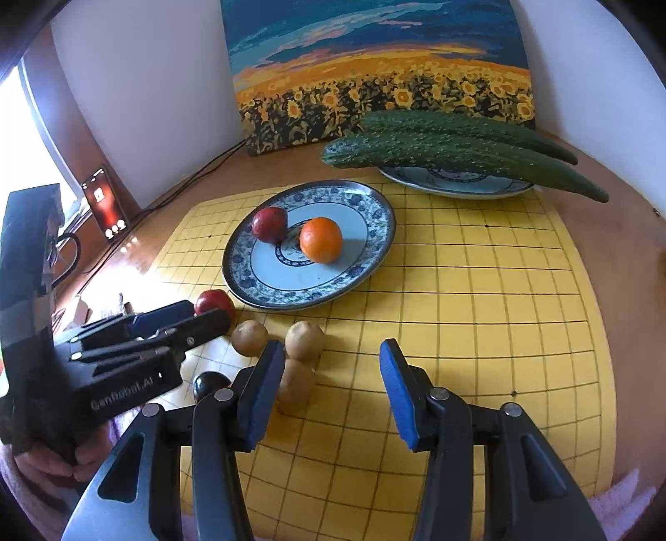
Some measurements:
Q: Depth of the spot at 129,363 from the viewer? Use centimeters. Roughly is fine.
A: Roughly 8 cm from the viewpoint.
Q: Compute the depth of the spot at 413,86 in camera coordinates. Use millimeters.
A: Its depth is about 282 mm.
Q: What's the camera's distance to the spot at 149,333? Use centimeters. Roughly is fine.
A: Around 15 cm.
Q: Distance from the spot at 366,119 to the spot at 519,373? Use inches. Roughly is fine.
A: Roughly 13 in.
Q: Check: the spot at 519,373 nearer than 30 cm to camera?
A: yes
